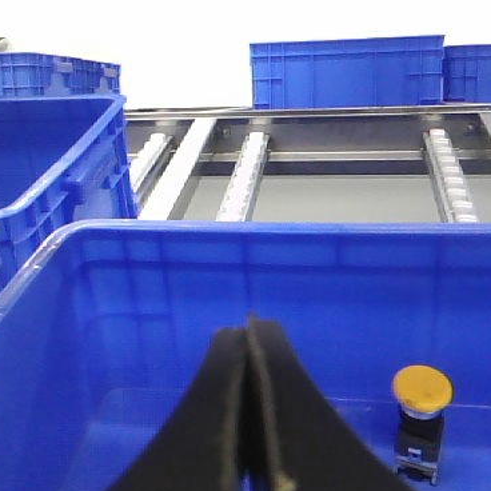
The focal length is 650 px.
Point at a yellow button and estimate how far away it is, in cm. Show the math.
Pixel: (420, 386)
Edge pixels: (392, 389), (451, 389)
Apparent span = 451 - 392 = 59 px
Real span ≈ 3.7 cm
Distance from the camera = focal length * real span / apparent span = 650 * 3.7 / 59 = 40.8 cm
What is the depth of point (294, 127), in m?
1.062
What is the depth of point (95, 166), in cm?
65.8
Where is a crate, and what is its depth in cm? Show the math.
Pixel: (364, 72)
Edge pixels: (254, 77), (441, 69)
Apparent span = sqrt((441 - 254)^2 + (77 - 69)^2) = 187 px
Real span ≈ 37.5 cm
Distance from the camera = focal length * real span / apparent span = 650 * 37.5 / 187 = 130.3 cm
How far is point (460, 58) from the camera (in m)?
1.555
